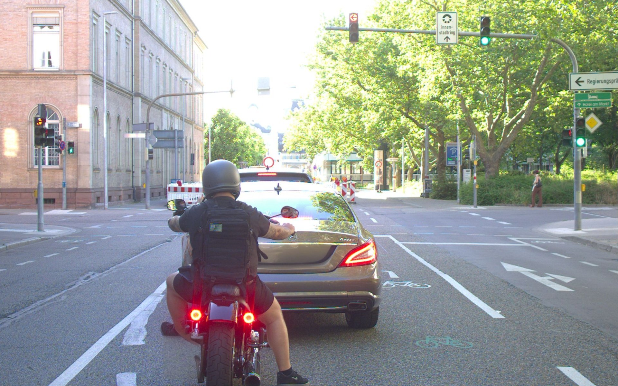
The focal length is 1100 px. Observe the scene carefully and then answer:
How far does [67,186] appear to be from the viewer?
4844 cm

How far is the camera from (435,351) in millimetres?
9541

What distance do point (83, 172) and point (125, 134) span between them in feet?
22.7

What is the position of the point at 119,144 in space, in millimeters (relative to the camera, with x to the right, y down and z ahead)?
(-9155, -2151, 53824)

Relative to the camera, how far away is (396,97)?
75.1 metres

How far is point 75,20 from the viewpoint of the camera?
158 ft

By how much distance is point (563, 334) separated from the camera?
1062 cm

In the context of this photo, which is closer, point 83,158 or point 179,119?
point 83,158

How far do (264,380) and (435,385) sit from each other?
148 centimetres

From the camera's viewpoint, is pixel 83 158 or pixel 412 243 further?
pixel 83 158

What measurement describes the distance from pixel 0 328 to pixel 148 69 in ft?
165

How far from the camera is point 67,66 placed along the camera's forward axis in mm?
48772

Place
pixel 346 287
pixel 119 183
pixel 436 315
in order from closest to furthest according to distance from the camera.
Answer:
pixel 346 287
pixel 436 315
pixel 119 183

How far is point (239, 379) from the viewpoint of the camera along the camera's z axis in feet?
23.4

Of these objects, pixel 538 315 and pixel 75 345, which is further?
pixel 538 315

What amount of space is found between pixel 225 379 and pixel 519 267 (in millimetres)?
12558

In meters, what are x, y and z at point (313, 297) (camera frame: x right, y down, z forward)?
(0.06, 0.93, 9.55)

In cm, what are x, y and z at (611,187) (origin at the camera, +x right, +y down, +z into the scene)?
(1432, -10, 5186)

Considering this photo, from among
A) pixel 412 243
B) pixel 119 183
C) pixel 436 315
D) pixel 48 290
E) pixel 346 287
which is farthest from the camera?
pixel 119 183

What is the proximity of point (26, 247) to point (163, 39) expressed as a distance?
44249 millimetres

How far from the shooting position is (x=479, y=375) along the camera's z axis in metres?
8.51

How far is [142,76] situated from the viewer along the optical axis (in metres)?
60.4

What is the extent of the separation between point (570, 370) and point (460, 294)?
17.7 feet
